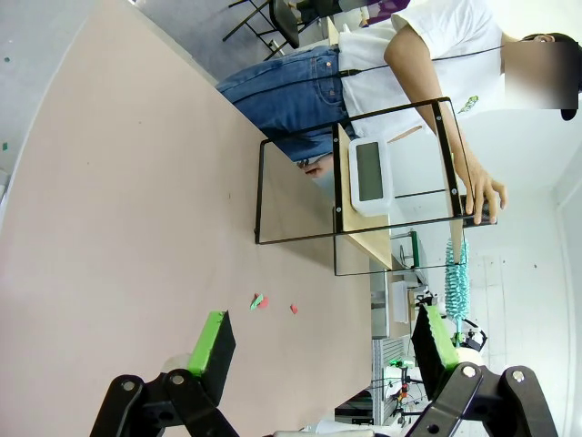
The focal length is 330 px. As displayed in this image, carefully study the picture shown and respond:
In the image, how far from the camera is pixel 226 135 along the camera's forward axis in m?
0.530

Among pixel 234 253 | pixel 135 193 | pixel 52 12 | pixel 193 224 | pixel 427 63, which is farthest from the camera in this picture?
pixel 52 12

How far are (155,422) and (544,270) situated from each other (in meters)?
4.068

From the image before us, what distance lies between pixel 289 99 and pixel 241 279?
1.479 ft

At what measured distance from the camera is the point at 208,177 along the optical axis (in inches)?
18.73

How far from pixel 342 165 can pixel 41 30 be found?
3.806 ft

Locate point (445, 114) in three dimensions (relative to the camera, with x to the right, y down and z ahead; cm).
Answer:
(26.2, -18.6, 49.8)

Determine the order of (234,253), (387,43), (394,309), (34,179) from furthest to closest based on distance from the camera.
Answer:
(394,309)
(387,43)
(234,253)
(34,179)

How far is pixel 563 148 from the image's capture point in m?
2.330

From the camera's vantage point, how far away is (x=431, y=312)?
127 mm

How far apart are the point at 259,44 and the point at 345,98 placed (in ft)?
5.793

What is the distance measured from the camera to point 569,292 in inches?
104.47

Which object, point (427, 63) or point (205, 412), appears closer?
point (205, 412)

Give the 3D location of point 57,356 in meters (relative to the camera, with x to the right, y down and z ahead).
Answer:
(-0.215, 0.123, 0.232)

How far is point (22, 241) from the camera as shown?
0.724ft

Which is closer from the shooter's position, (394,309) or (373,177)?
(373,177)

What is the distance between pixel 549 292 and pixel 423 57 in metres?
3.631

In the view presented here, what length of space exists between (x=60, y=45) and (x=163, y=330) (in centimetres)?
114.7

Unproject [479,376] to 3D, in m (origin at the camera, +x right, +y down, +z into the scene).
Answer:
(0.059, 0.048, 0.084)

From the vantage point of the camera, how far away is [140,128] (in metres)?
0.365

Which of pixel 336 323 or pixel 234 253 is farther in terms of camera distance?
pixel 336 323

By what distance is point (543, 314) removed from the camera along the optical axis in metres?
2.790

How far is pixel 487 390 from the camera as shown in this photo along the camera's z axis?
83 millimetres
